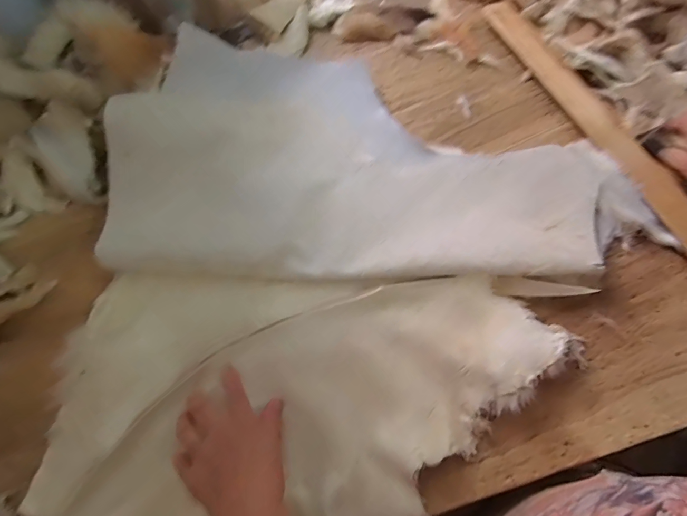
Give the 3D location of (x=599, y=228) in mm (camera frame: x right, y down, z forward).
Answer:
(314, -36, 454)

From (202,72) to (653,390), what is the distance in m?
0.694

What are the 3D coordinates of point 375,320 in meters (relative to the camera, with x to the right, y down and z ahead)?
(0.037, 0.073, 0.441)

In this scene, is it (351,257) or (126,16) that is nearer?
(351,257)

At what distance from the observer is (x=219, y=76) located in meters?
0.554

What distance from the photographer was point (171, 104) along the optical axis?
527 mm

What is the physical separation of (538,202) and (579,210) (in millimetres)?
50

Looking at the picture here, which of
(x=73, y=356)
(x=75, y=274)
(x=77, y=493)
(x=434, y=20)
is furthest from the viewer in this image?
(x=434, y=20)

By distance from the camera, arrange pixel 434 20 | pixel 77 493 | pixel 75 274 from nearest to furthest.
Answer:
pixel 77 493 → pixel 75 274 → pixel 434 20

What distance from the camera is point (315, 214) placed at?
49.6 cm

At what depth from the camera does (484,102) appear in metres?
0.547

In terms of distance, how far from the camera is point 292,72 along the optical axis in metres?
0.561

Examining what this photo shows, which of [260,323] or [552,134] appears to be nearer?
[260,323]

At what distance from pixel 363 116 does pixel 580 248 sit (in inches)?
12.94

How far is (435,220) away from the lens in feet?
1.553

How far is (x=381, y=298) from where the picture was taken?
44.5 centimetres

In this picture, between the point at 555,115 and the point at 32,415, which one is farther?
the point at 555,115

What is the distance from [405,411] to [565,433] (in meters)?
0.167

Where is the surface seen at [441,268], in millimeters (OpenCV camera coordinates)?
(116, 12, 444)

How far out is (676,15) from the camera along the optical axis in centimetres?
49.5

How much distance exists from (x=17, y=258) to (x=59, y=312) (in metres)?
0.099

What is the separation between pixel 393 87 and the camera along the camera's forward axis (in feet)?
1.900

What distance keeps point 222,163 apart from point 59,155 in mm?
227
